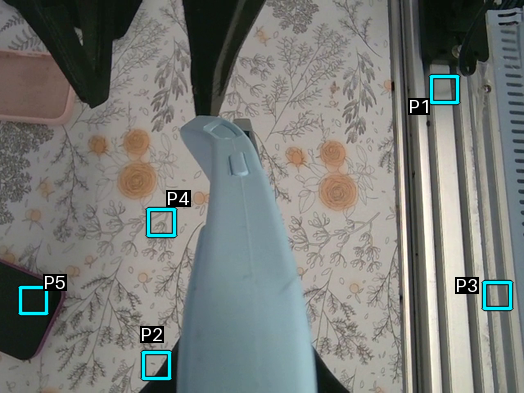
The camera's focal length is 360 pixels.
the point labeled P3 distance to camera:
356 mm.
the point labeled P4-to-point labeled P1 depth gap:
58 mm.
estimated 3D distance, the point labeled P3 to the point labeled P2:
331 mm.
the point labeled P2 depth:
316 mm.
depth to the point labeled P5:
309 mm.
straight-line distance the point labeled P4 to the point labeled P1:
336 mm.
